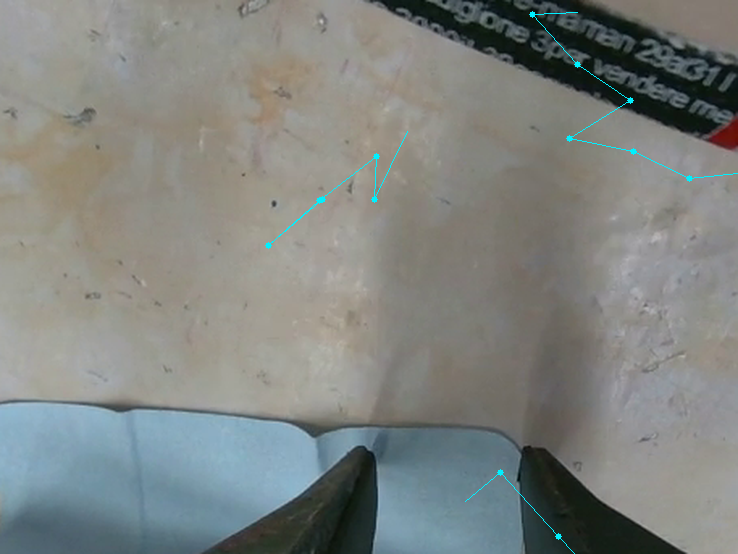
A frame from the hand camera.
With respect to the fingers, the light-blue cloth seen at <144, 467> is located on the left.
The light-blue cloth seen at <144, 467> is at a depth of 15.7 centimetres.
